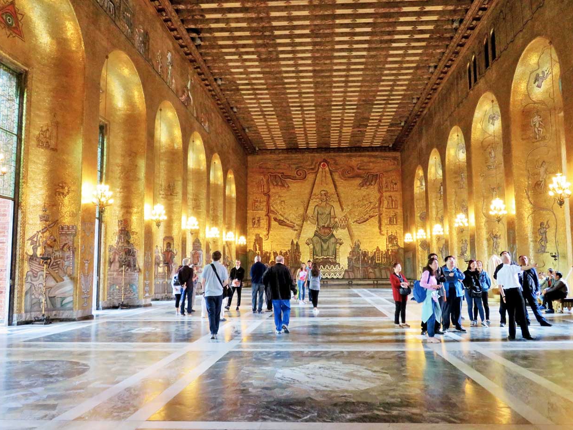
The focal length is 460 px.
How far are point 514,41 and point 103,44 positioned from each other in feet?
35.8

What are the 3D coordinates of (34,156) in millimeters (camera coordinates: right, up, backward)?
(-5423, 1265, -10121)

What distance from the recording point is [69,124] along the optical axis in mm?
10591

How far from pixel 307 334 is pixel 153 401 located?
4.29 meters

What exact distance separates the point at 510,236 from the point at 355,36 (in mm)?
8504

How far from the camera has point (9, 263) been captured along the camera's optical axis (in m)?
9.60

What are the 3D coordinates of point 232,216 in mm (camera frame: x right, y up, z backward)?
(-3119, -81, -26736)

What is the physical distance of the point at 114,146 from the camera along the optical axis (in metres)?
14.1

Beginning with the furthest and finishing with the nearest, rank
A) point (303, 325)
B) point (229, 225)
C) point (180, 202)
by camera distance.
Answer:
point (229, 225) > point (180, 202) > point (303, 325)

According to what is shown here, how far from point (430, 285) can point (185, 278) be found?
638 cm

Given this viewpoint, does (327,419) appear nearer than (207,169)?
Yes

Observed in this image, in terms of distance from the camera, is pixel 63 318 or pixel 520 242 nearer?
pixel 63 318

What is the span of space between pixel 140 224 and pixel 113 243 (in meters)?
0.94

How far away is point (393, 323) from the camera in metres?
9.41

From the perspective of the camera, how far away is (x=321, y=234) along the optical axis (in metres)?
29.9

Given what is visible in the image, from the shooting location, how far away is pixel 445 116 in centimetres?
1991

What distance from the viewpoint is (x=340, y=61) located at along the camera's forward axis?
18.1m

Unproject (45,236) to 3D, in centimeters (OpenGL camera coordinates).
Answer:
(-514, -46, -1003)

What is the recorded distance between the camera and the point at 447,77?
19368 millimetres

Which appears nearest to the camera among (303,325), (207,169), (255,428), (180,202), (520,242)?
(255,428)

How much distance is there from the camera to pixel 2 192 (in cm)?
962

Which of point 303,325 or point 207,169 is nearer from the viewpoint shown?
point 303,325

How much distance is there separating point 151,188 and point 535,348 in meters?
11.6
